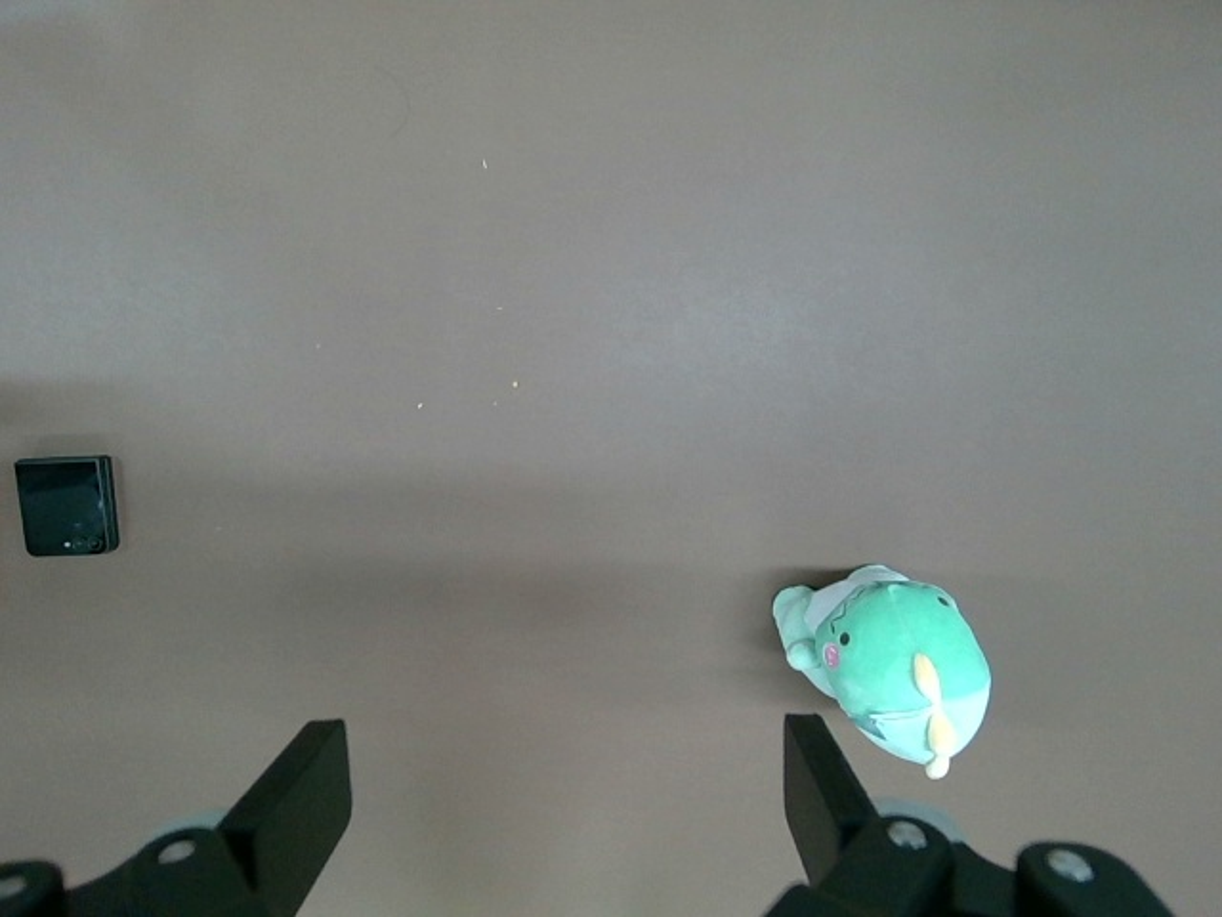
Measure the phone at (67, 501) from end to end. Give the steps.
Actual span ≈ 8.3 cm
Opposite edges: (64, 458), (71, 555)
Span in the image = √((71 - 64)² + (555 - 458)²) = 97 px
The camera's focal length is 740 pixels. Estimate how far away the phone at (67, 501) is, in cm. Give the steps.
Distance = focal length × actual span / span in the image = 740 × 8.3 / 97 = 63.3 cm
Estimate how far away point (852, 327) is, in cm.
59.9
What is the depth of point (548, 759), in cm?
64.5
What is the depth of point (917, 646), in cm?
44.4
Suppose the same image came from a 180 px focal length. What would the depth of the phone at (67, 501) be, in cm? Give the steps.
Distance = focal length × actual span / span in the image = 180 × 8.3 / 97 = 15.4 cm
